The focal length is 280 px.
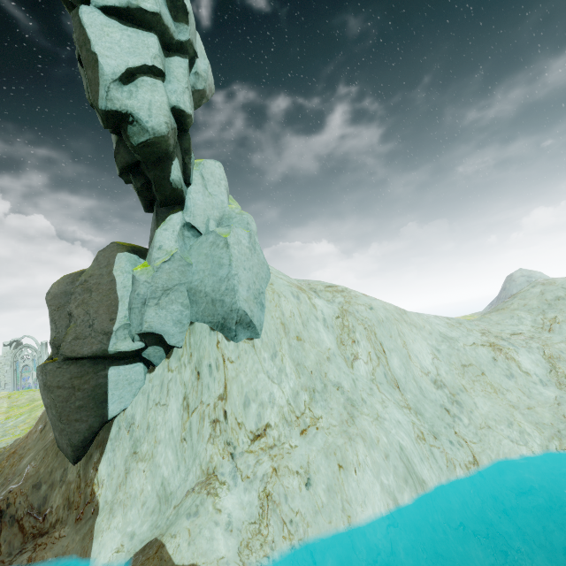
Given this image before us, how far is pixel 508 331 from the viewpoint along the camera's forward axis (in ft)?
61.0

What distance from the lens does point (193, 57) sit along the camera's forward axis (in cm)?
1562

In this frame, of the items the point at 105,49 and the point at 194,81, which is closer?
the point at 105,49

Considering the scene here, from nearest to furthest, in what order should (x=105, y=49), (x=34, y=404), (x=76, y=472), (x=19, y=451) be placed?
1. (x=105, y=49)
2. (x=76, y=472)
3. (x=19, y=451)
4. (x=34, y=404)

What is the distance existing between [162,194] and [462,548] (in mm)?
20444

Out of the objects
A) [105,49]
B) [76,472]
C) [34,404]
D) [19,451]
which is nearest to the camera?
[105,49]

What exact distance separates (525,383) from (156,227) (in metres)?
22.2

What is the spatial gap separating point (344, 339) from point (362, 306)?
2.79 metres

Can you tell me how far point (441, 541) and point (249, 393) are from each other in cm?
939

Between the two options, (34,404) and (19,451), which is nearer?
(19,451)

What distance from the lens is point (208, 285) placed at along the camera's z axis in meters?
15.2

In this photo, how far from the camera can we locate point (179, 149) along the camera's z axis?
52.5ft

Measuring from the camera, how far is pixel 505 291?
4319 centimetres

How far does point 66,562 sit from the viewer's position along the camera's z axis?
1168 cm

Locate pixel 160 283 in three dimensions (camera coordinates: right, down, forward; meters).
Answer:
(-6.38, 0.02, 14.75)

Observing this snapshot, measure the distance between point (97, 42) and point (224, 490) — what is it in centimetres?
1958

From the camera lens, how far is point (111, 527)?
12.0 metres

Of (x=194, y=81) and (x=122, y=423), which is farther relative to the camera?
(x=194, y=81)

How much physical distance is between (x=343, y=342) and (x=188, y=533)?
1067 cm

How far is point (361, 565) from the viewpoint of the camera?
993 centimetres

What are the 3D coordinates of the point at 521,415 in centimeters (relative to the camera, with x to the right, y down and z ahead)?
(1196, 663, 1420)

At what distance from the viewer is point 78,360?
1497 centimetres

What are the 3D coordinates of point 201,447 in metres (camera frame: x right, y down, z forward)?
(-3.76, 7.58, 13.00)
